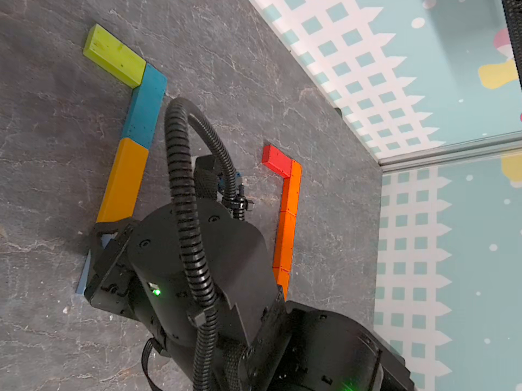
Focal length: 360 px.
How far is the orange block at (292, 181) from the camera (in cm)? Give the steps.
Physical span ~ 8.7 cm
Endpoints: (288, 213), (295, 160)
Span in the image = sqrt((295 - 288)**2 + (213 - 160)**2) = 53 px
Depth = focal length * physical span / span in the image = 360 * 8.7 / 53 = 59.1 cm
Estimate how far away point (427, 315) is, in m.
0.841
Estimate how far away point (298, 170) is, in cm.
63.0
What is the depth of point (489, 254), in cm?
80.2
